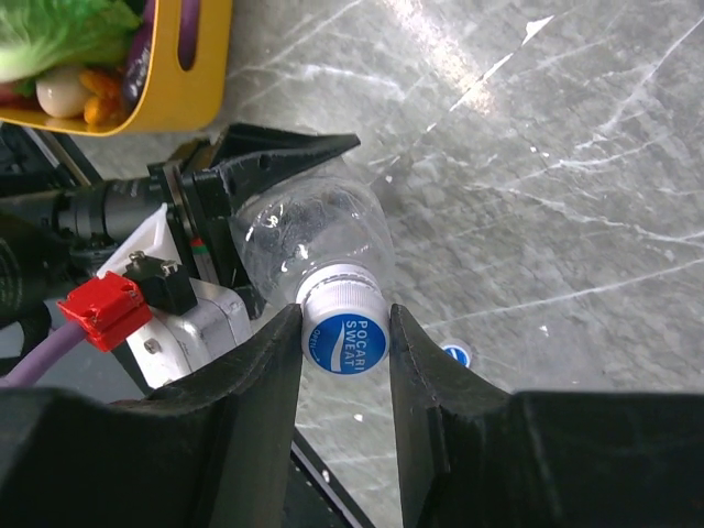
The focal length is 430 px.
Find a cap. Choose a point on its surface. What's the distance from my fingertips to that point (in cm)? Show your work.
Where the fingertips would meet: at (344, 315), depth ~ 14.9 cm
Cap: at (345, 308), depth ~ 13.6 cm
Ahead = object depth - fingertip depth = 13.6 - 14.9 = -1.3 cm
Right of the fingertips ~ 0.1 cm
Down from the fingertips ~ -0.4 cm
Straight-line distance = sqrt(ahead**2 + right**2 + down**2) = sqrt((-1.3)**2 + 0.1**2 + (-0.4)**2) = 1.4 cm
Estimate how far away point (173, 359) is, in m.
0.150
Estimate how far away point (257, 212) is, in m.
0.197
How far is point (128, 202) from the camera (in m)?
0.207
